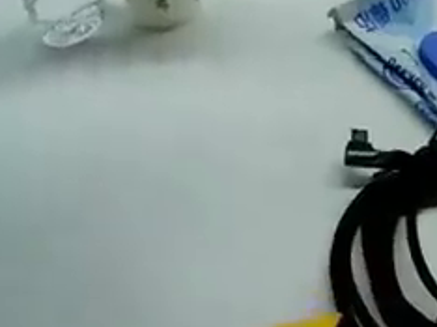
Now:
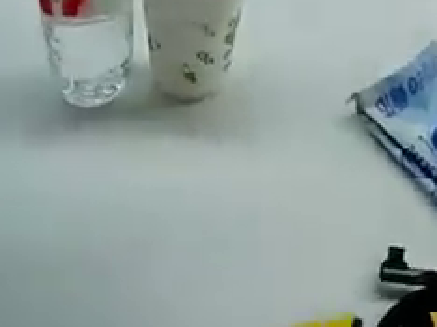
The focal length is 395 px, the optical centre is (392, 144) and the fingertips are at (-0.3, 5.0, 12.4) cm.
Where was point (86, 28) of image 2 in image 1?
out of view
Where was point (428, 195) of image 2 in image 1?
[412, 106]
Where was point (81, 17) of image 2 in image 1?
out of view
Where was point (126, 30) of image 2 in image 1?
out of view
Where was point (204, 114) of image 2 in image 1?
[180, 40]
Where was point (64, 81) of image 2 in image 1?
[41, 24]
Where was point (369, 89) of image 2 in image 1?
[347, 5]
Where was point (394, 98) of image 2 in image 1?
[375, 13]
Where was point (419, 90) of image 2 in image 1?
[402, 7]
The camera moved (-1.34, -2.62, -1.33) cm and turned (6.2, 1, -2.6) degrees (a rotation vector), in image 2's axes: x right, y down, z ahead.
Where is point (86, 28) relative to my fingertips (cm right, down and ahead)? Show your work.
In image 1: out of view, so can't triangulate
Depth ≈ 15.3 cm
Right of the camera ≈ -15.9 cm
Down from the camera ≈ -6.0 cm
Offset = (right, down, depth) − fingertips = (-15.9, -6.0, 15.3) − (-0.3, 5.0, 12.4) = (-15.6, -11.0, 2.9) cm
Is that point where the fingertips would close? no
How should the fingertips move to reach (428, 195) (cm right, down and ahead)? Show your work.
In image 1: (412, 106)
Lens distortion: small
Without the rotation = (412, 106) rotated by (-6.2, -1, 2.6) degrees = (406, 150)
Shift in y = 150 − 195 = -45 px
Pixels from centre = 150 − 144 = 6 px
Depth = (focal length × move down − pixels from centre × move ahead) ÷ shift = (395 × (-2.62) − 6 × (-1.33)) ÷ (-45) = (-1034.9 − (-7.98)) ÷ (-45) = -1026.92 ÷ (-45) = 22.8 cm
Right of the camera = (x − centre x) × depth ÷ focal length = (428 − 392) × 22.8 ÷ 395 = 2.1 cm
Down from the camera = (y − centre y) × depth ÷ focal length = (195 − 144) × 22.8 ÷ 395 = 2.9 cm
Offset = (right, down, depth) − fingertips = (2.1, 2.9, 22.8) − (-0.3, 5.0, 12.4) = (2.4, -2.1, 10.4) cm
Is that point where the fingertips would close? no
